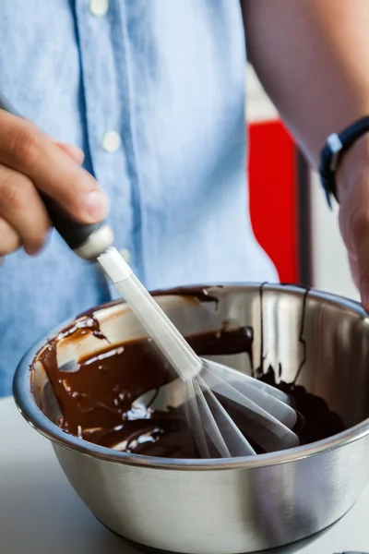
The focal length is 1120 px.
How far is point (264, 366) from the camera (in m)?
0.76
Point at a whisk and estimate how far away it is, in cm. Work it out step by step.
Location: (207, 382)
Edge pixels: (98, 258), (269, 451)
Apparent size = sqrt((269 - 98)**2 + (451 - 258)**2) = 258 px
Real size ~ 16.0 cm
Depth = focal length * real size / apparent size = 1120 * 16.0 / 258 = 69.5 cm
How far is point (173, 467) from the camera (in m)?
0.56
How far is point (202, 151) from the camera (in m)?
0.89
